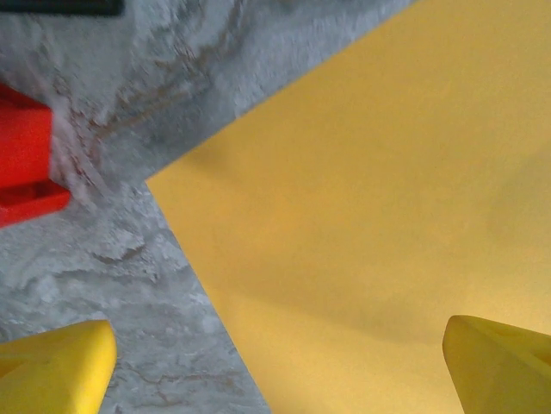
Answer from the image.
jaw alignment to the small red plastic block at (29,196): left: 120 millimeters and up: 8 millimeters
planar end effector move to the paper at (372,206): right: 32 millimeters and up: 22 millimeters
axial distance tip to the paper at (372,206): 37 millimeters
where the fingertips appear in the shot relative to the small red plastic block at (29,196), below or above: below
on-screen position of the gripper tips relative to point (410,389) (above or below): above
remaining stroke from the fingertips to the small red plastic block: 79 millimeters
